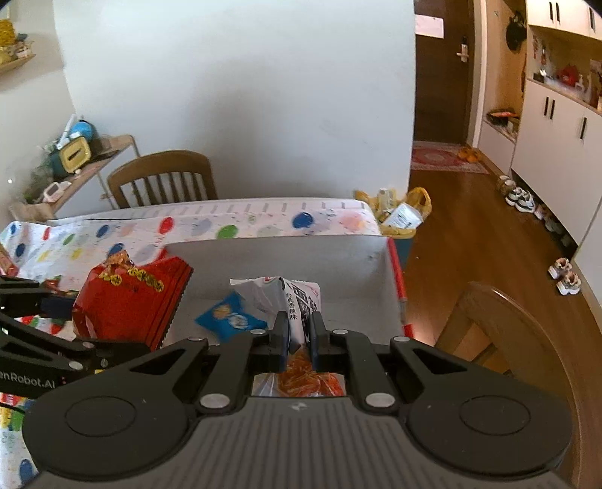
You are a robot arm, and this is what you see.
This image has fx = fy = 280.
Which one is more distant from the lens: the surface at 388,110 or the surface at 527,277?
the surface at 527,277
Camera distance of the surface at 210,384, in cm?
6.2 centimeters
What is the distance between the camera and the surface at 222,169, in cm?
120.0 centimeters
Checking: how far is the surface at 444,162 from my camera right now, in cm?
215.9 centimeters
